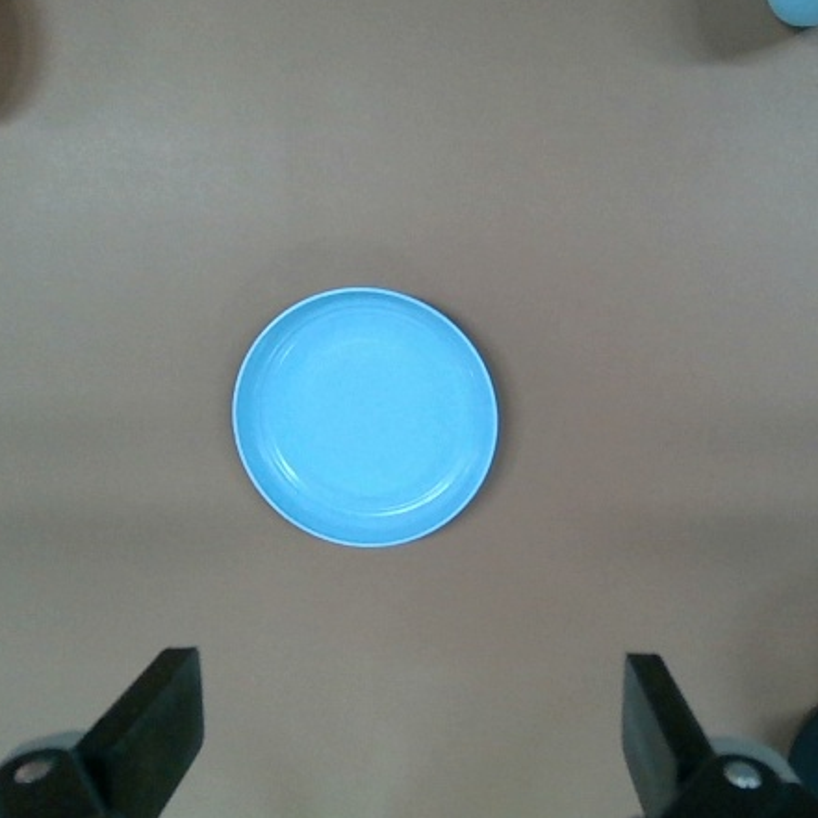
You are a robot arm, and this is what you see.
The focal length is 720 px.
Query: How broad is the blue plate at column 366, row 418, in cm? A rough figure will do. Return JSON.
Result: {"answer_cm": 20}
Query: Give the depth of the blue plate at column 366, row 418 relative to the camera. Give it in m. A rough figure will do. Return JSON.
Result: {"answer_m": 0.56}
